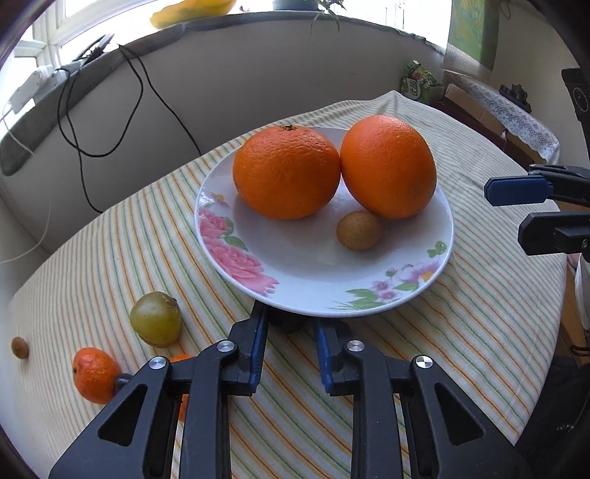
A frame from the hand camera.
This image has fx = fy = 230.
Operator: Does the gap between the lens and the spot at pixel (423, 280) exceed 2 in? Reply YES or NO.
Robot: YES
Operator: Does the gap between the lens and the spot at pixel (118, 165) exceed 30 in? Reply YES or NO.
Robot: NO
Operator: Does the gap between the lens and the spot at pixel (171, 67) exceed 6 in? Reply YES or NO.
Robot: YES
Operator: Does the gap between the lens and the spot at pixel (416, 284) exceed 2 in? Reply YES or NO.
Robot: YES
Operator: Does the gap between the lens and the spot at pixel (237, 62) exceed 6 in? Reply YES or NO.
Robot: YES
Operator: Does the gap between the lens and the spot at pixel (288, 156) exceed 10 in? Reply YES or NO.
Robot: NO
